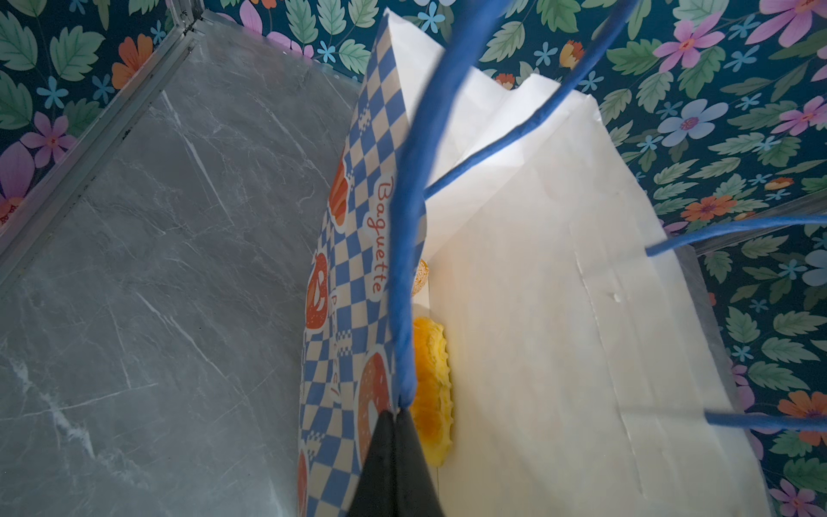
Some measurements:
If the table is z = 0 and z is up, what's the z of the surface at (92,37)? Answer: 0.022 m
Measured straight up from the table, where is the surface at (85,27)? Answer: 0.032 m
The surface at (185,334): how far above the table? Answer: 0.000 m
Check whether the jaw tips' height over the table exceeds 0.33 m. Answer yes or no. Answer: no
